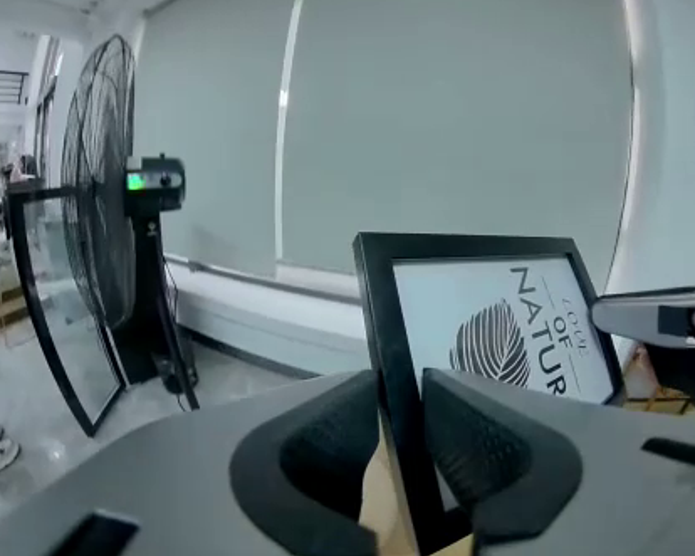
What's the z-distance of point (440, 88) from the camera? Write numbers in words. one hundred one centimetres
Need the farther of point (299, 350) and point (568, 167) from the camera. point (299, 350)
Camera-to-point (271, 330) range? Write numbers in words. one hundred sixty centimetres
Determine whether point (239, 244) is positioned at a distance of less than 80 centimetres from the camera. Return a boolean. false
